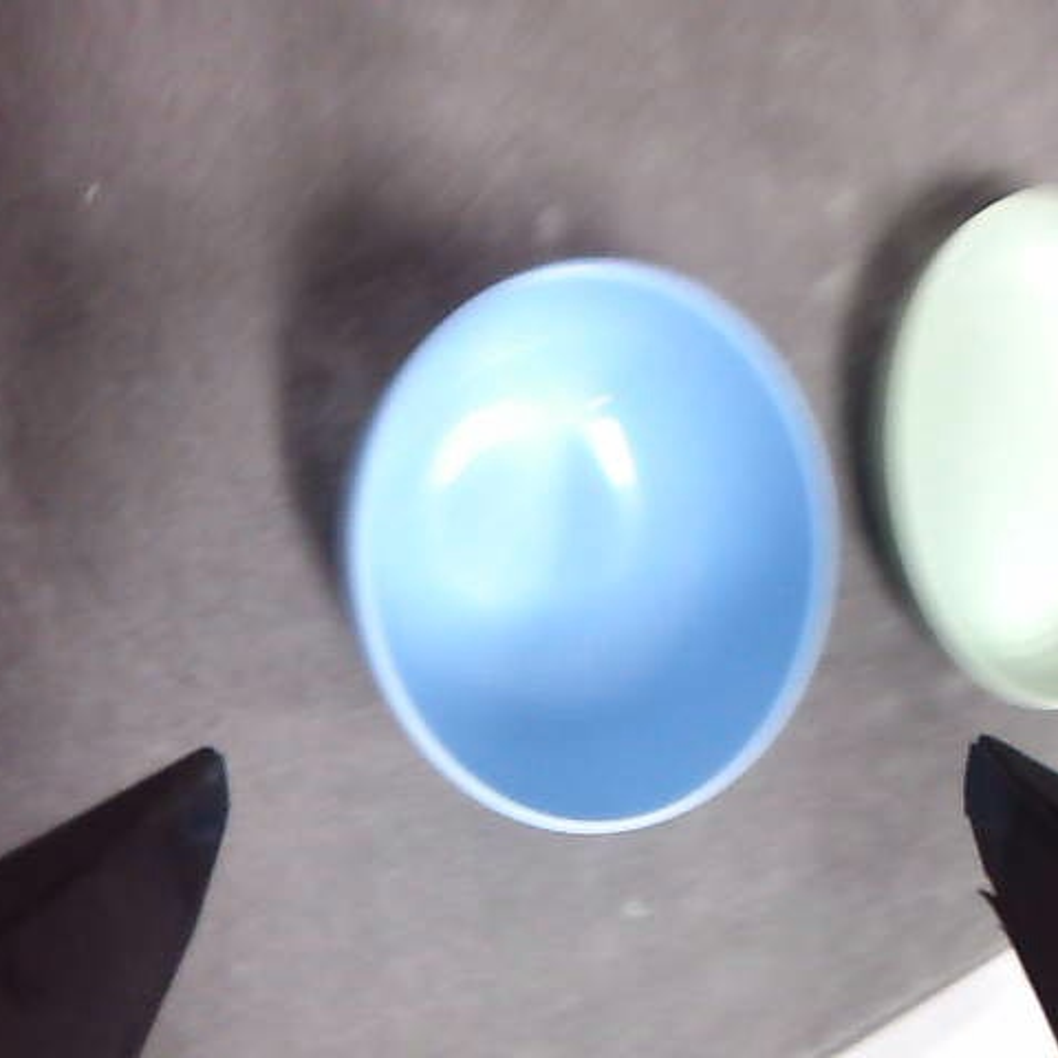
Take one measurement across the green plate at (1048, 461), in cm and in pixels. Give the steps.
Real size ≈ 20.1 cm
Edges: (1045, 188), (1045, 706)
Apparent size = 706 − 188 = 518 px
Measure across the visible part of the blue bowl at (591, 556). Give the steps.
Real size ≈ 14.0 cm
Edges: (489, 288), (696, 804)
Apparent size = √((696 − 489)² + (804 − 288)²) = 556 px
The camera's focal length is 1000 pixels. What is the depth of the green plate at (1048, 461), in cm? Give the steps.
Distance = focal length × real size ÷ apparent size = 1000 × 20.1 ÷ 518 = 38.8 cm
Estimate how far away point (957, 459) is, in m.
0.387
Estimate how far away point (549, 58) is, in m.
0.298
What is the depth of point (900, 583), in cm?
37.2
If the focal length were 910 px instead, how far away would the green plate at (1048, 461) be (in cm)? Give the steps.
Distance = focal length × real size ÷ apparent size = 910 × 20.1 ÷ 518 = 35.3 cm
